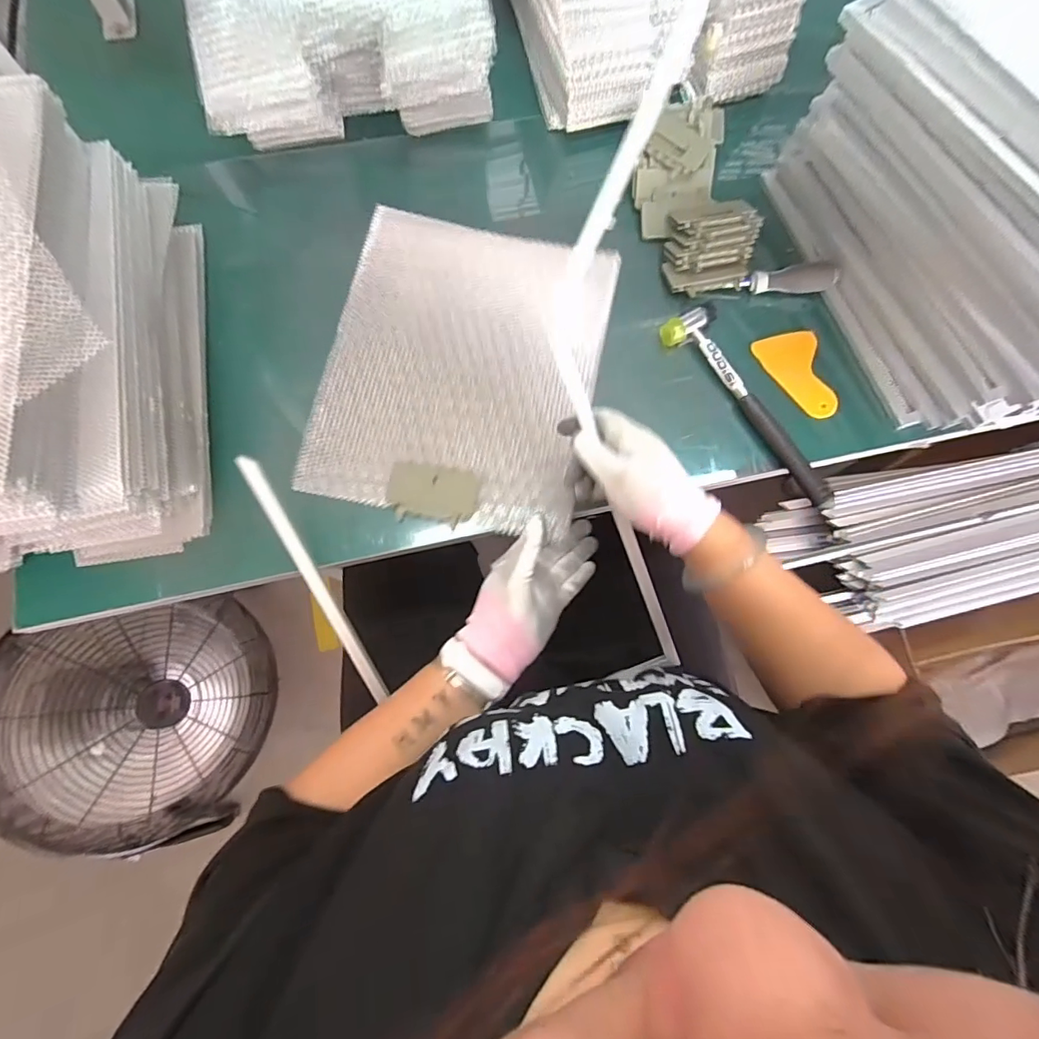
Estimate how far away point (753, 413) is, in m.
0.53
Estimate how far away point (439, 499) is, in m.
0.51
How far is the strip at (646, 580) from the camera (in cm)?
49.6
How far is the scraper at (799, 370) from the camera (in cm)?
55.7
